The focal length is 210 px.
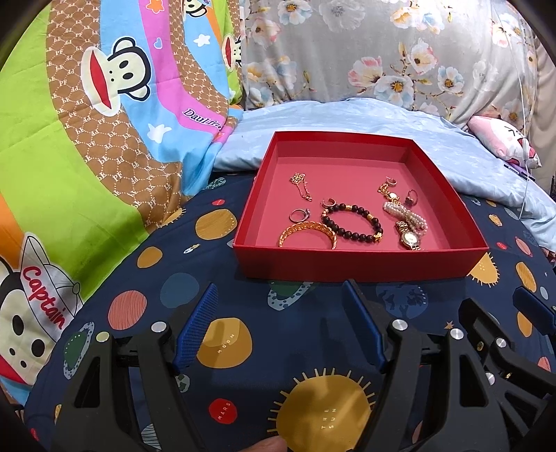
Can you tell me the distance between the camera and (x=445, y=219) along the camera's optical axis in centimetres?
20.8

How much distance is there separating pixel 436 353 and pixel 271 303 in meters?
0.134

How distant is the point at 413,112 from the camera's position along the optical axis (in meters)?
0.824

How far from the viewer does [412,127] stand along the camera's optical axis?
2.179 feet

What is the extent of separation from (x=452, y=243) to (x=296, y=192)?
214mm

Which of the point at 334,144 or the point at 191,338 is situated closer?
the point at 191,338

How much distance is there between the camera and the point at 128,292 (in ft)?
0.578

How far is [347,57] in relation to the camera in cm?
75.9

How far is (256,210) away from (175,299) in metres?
0.124

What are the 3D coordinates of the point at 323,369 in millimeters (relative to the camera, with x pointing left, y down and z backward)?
(-30, 98, -120)

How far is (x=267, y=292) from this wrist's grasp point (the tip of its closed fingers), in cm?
5.4

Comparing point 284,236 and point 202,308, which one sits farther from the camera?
point 284,236

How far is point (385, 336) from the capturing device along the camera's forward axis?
0.065 m

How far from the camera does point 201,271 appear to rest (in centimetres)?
20.2

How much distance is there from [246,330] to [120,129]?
1.239ft

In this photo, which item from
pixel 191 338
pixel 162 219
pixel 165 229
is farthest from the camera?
pixel 162 219

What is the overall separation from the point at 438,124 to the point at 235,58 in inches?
40.19

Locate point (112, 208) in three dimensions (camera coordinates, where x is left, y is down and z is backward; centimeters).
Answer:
(21.7, -2.4, -21.6)

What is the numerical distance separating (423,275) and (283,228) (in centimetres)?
15.6

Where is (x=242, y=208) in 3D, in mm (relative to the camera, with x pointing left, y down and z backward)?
(50, -26, -300)

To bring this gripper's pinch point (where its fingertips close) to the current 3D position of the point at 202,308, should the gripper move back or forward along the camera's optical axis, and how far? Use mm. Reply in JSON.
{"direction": "back", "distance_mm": 43}

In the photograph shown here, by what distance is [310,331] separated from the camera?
146 millimetres

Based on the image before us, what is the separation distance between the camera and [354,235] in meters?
0.214

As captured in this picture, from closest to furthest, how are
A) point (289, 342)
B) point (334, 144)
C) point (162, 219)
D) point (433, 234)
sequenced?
point (289, 342) → point (433, 234) → point (162, 219) → point (334, 144)

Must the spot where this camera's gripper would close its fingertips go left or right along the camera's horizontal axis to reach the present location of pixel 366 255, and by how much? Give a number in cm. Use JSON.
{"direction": "right", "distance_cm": 6.5}

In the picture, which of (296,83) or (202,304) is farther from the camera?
(296,83)

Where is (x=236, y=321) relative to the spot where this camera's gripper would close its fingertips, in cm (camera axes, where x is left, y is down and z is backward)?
(3.3, 4.1, -2.6)
